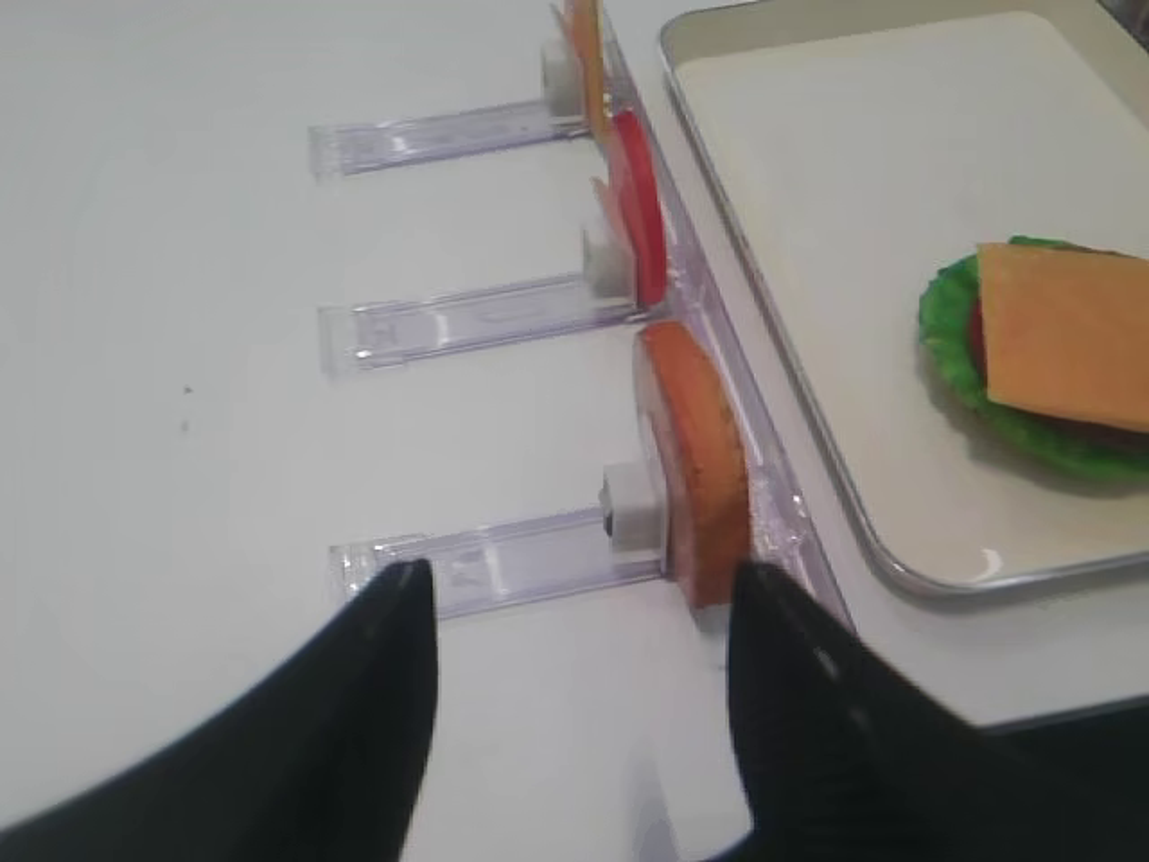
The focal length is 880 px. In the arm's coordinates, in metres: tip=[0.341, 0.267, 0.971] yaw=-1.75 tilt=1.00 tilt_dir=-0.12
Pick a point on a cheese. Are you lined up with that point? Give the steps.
Cheese: at (1063, 313)
Going straight down, the gripper lands at: (632, 845)
Offset right in the image ≈ 0.176 m
Offset up in the image ≈ 0.174 m
Image right, in the arm's axes = (cos(yaw), sin(yaw)) = (cos(-1.75), sin(-1.75)) = (-0.178, -0.984)
Image up, in the arm's axes = (-sin(yaw), cos(yaw)) = (0.984, -0.178)
Move = offset right · image right + offset up · image up = 0.176 · (-0.178, -0.984) + 0.174 · (0.984, -0.178) = (0.140, -0.204) m
Target = tip + move = (0.341, 0.267) + (0.140, -0.204) = (0.481, 0.063) m
Distance to move = √(0.140² + (-0.204)²) = 0.247 m
Lined up (within 0.02 m)? 0.247 ≥ 0.02, so no
